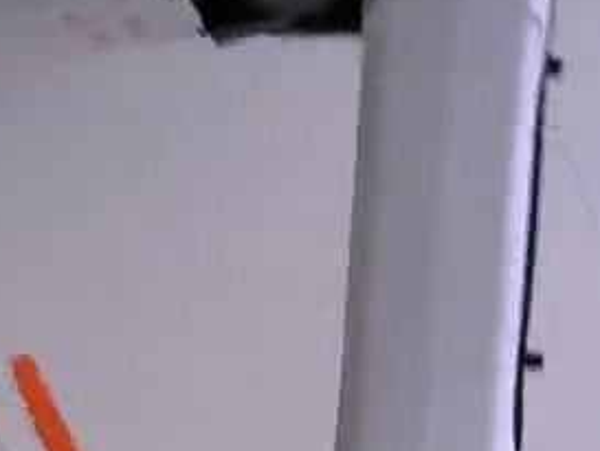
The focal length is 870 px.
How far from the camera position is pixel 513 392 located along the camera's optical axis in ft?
0.888

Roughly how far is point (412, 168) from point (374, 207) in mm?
16

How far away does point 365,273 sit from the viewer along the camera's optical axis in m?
0.275

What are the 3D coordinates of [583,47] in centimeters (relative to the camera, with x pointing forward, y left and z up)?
(80.4, -23.9, 14.9)

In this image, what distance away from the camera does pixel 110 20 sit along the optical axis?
1.003ft

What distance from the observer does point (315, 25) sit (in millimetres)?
325

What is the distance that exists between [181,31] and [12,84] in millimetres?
536

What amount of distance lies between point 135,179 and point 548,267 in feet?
1.259

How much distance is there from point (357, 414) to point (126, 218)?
57.3 centimetres

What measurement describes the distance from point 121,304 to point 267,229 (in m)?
0.156

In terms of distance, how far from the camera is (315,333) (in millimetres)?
816

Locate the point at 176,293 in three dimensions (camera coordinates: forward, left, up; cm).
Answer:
(81.4, 11.7, -6.5)

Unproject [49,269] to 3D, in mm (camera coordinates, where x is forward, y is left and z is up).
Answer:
(812, 241, -41)

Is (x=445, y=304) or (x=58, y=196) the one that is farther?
(x=58, y=196)

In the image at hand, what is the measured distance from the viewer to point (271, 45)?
31.72 inches

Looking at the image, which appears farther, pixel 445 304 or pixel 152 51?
pixel 152 51

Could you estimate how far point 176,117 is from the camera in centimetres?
80.7

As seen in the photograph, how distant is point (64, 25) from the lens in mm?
302

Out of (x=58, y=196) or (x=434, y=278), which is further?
(x=58, y=196)

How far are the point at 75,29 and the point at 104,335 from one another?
0.548 meters

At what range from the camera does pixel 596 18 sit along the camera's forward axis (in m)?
0.803
